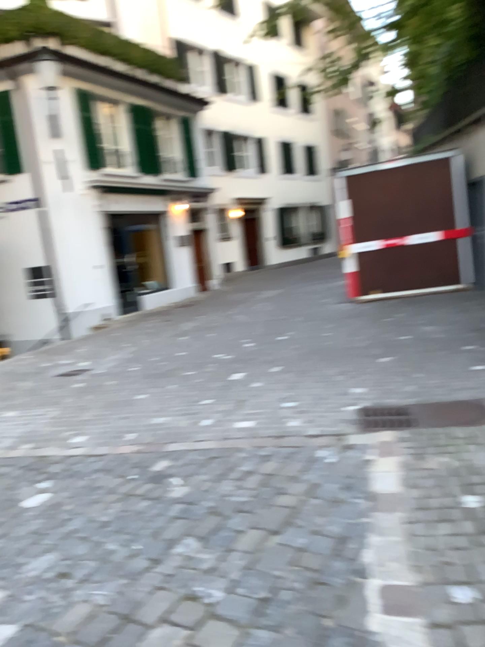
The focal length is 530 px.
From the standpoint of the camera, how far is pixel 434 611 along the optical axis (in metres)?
1.93

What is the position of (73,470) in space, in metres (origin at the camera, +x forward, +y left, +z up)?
(3.69, 1.16, -1.06)

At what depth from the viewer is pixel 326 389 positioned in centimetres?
477

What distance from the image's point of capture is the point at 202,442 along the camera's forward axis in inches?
155

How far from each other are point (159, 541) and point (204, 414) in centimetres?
196

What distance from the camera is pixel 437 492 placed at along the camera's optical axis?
276 cm

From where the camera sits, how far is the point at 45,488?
3451 mm

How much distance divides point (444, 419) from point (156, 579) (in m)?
2.36

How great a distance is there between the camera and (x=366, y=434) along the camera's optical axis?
368 cm

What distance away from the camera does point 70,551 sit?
2.62 metres

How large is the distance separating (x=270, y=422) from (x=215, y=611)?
216 cm

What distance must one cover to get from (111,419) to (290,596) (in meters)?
2.93

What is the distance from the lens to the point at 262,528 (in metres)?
2.62

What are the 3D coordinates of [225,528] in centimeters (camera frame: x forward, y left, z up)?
(266, 8, -105)

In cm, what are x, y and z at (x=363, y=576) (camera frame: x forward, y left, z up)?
(217, -50, -106)

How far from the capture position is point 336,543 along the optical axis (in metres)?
2.42
